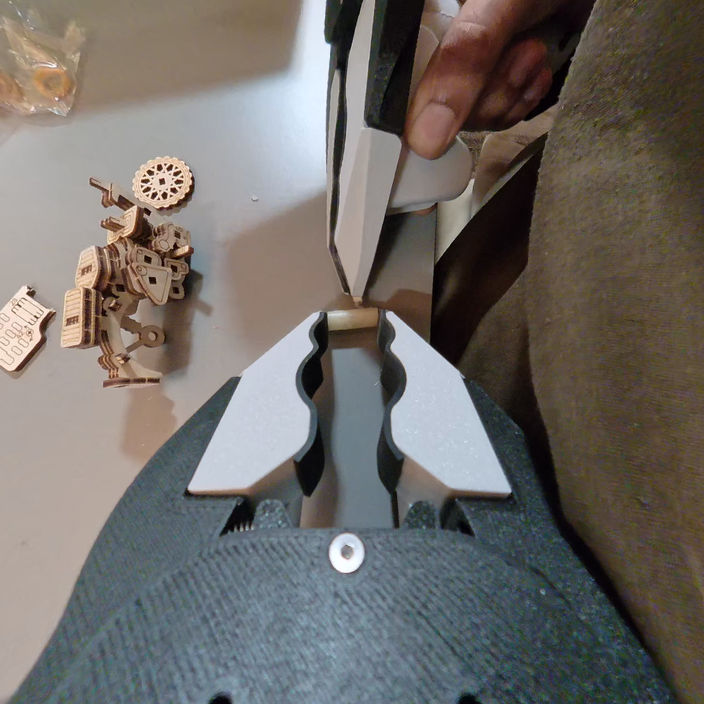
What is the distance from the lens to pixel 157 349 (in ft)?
0.495

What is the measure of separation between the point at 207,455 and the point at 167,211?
0.518 feet

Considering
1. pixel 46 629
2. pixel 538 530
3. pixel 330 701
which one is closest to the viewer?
pixel 330 701

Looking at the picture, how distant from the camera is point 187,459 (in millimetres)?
70

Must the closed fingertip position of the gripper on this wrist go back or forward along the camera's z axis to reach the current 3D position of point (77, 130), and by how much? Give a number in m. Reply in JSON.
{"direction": "forward", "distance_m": 0.026}

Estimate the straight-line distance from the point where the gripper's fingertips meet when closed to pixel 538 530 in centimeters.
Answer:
11.3

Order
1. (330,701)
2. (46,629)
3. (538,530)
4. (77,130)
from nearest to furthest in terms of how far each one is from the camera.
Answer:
1. (330,701)
2. (538,530)
3. (46,629)
4. (77,130)

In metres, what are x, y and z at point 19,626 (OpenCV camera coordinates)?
(-0.142, 0.117, 0.126)

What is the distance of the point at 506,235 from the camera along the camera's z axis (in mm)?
146

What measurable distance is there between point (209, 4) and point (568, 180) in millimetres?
271

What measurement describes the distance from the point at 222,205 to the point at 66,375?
0.392 feet

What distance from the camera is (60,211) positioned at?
0.167 meters

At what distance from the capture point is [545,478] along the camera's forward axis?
0.220ft

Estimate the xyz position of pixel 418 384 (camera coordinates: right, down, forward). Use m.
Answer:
(0.021, 0.010, 0.093)

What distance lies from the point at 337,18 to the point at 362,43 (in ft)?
0.122

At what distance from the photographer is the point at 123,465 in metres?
0.140

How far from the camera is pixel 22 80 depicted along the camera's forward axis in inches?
7.09

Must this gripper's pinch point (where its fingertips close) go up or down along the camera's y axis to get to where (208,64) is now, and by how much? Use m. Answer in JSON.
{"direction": "up", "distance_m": 0.168}

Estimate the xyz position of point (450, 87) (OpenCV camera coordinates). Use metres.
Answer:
(0.035, -0.094, 0.106)

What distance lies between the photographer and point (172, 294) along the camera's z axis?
146mm

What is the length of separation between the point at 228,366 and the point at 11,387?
0.354ft

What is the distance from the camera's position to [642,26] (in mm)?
66

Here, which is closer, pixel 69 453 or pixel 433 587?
pixel 433 587

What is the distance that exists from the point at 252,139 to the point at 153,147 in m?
0.059

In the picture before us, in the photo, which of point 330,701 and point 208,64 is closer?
point 330,701

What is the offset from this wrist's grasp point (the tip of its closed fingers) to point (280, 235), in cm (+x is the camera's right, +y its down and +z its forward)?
(-4.0, -5.0, 1.1)

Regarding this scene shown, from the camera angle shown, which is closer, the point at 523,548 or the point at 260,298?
the point at 523,548
